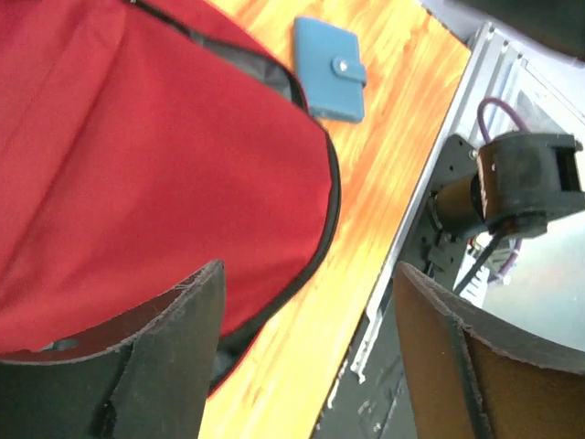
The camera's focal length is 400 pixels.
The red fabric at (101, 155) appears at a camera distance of 27.8 cm.
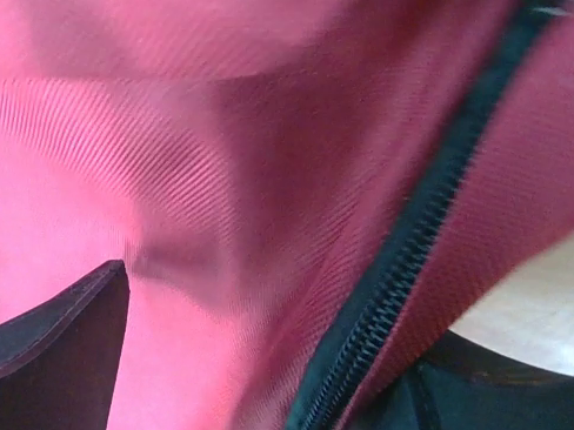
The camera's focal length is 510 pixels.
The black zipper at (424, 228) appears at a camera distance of 10.1 cm.
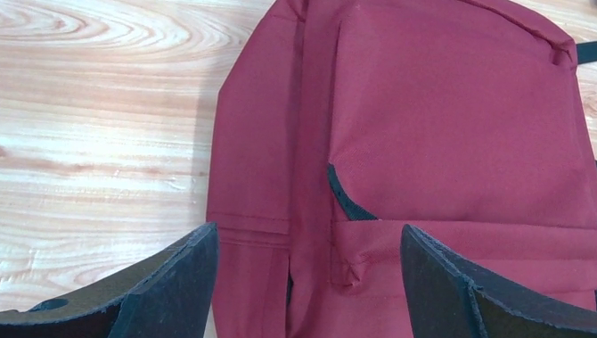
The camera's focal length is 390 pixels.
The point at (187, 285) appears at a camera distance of 10.9 cm.
